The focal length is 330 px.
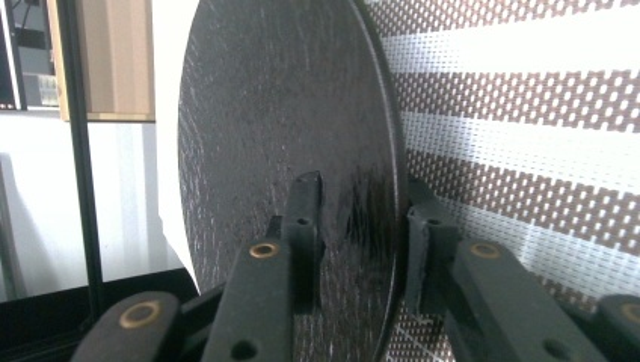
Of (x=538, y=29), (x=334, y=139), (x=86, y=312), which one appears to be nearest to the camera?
(x=538, y=29)

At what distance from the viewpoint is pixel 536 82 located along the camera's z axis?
72mm

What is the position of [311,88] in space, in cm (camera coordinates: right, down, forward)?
(-0.2, -2.9, 10.2)

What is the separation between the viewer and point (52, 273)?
1.204 m

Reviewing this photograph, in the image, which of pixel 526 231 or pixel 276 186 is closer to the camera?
pixel 526 231

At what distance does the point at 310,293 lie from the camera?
75 millimetres

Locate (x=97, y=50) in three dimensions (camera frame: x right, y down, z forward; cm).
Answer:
(-81.9, -48.1, 119.7)

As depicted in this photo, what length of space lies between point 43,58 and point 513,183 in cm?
198.8

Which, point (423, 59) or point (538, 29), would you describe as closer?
point (538, 29)

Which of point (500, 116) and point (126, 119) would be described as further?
point (126, 119)

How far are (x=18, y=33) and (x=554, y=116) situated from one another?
79.36 inches

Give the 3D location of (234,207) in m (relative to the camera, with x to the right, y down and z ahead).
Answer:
(-0.047, 0.015, 0.184)

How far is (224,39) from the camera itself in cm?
16.7

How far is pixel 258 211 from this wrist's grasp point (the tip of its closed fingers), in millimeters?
66

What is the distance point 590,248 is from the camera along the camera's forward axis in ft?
0.215

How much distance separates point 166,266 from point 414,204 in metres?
1.569

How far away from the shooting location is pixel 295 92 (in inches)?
4.45

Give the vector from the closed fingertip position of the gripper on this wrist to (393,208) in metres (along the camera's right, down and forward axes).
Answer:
(0.006, 0.000, -0.041)

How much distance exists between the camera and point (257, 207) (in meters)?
0.164

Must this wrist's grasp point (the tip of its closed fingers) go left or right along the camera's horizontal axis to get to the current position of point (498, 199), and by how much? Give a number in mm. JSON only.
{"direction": "right", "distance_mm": 33}

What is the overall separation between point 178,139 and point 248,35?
11.5 cm

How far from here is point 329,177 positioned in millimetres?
96

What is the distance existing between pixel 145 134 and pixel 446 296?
1460mm

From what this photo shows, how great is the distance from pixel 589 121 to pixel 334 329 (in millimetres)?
91

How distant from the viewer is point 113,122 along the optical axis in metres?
1.255

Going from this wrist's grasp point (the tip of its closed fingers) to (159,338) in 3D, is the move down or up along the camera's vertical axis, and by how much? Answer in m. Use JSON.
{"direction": "down", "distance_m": 0.018}

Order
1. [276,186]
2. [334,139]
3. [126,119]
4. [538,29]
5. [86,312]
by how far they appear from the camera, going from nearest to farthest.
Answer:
[538,29] < [334,139] < [276,186] < [86,312] < [126,119]
